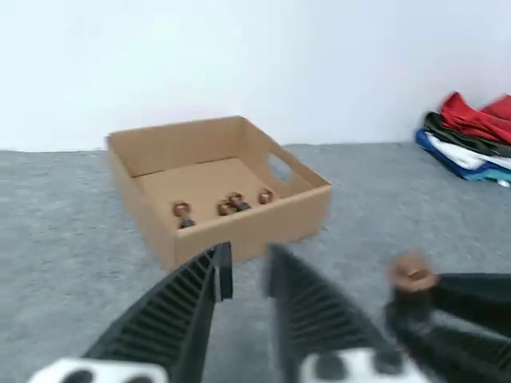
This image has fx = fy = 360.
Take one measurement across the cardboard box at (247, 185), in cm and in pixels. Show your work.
Real span ≈ 22.2 cm
Endpoints: (124, 203), (319, 176)
Apparent span = sqrt((319 - 124)^2 + (203 - 176)^2) = 197 px
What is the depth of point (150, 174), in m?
0.466
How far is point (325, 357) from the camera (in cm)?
7.9
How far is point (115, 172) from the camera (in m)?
0.408
